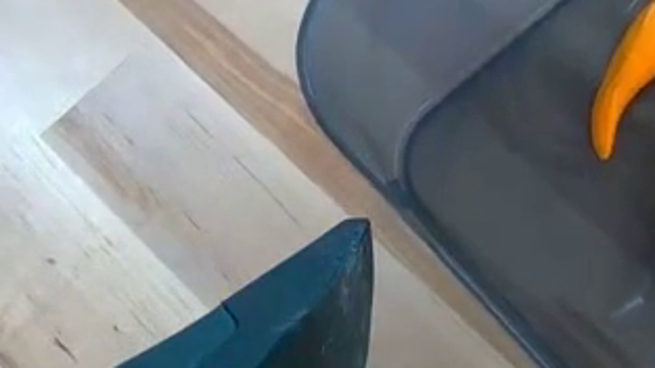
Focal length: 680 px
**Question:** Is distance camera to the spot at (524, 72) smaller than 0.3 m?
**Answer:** Yep

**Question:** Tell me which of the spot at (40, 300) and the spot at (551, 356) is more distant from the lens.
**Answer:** The spot at (40, 300)

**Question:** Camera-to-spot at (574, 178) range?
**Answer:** 0.186 m

